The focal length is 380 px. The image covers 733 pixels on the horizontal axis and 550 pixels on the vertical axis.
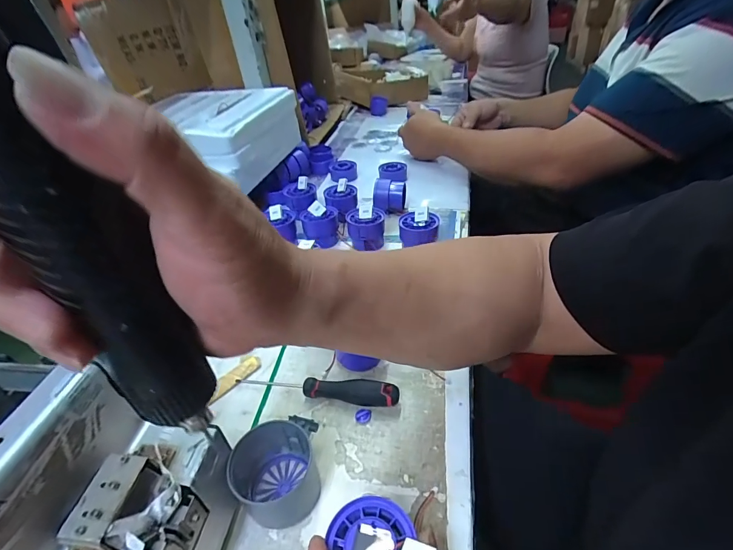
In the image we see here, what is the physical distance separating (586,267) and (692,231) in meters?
0.061

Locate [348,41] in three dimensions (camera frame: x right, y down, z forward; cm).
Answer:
(-9.5, -119.5, 193.5)

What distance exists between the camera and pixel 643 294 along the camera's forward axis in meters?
0.230

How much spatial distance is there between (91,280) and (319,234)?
43.9 cm

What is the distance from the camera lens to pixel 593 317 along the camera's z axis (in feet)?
0.851

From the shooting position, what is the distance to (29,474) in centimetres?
19.0

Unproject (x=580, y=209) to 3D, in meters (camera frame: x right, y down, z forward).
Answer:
(0.407, -0.125, 0.721)

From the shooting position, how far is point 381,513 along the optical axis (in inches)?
9.79

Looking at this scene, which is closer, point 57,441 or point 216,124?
point 57,441

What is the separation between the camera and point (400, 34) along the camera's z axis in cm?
170.6

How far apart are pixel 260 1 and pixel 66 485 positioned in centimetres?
76.7

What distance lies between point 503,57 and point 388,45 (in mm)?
566

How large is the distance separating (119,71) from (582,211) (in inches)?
39.85

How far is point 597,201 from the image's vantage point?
2.315ft

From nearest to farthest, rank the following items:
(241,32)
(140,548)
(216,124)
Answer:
(140,548) → (216,124) → (241,32)

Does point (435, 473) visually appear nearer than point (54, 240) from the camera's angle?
No

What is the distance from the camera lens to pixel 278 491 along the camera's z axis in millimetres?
298

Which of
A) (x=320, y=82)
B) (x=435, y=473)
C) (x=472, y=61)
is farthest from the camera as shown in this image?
(x=472, y=61)

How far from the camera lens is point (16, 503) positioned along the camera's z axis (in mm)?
183

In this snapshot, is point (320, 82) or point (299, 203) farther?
point (320, 82)

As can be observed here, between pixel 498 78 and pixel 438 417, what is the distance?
158.6cm

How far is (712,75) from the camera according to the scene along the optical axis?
0.473 meters

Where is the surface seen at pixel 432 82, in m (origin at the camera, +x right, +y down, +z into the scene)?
(0.227, -0.664, 1.305)
